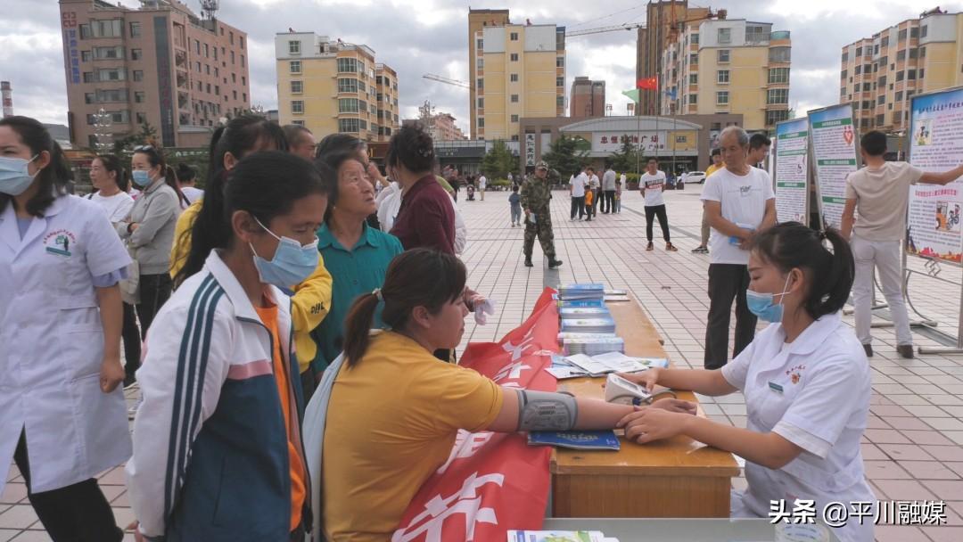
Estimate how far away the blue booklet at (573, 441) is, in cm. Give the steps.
Endpoints: (527, 440), (619, 440)
True span ~ 27.2 cm
Span in pixels = 619 - 527 = 92 px
Focal length ~ 640 px
Depth = focal length * true span / span in pixels = 640 * 27.2 / 92 = 189.2 cm
